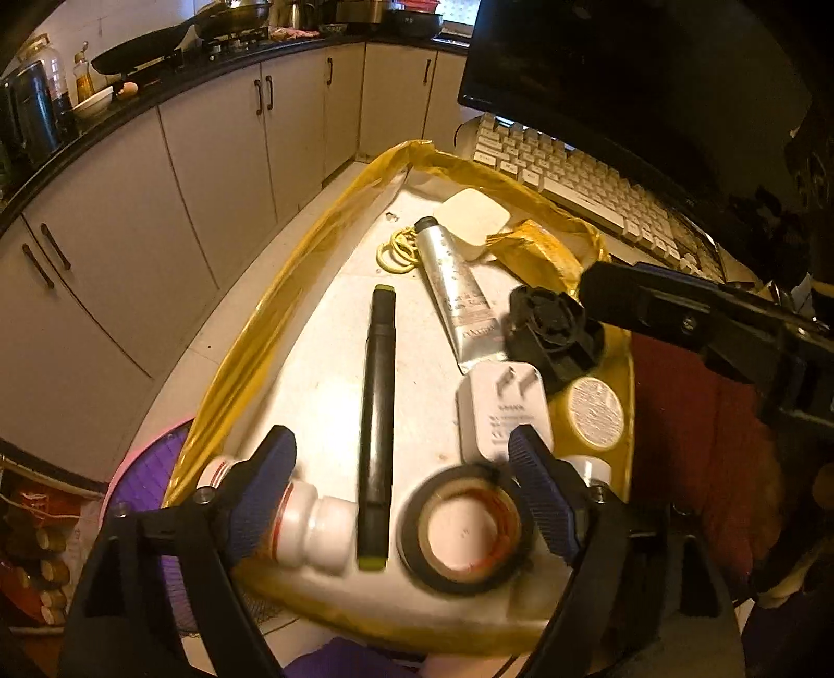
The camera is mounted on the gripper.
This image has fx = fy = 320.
How much jaw opening does the black marker at (x=378, y=418) require?
1.5 cm
Range to the white charger plug at (x=501, y=412)?
13.8 cm
What depth would a depth sensor at the camera report for the white bottle at (x=313, y=527)?
9.4 cm
Estimate how far from the lens the black tape roll at (x=464, y=532) is.
12.9 cm
Depth-wise, which is further back, the silver tube at (x=459, y=292) or the black marker at (x=378, y=418)?
the silver tube
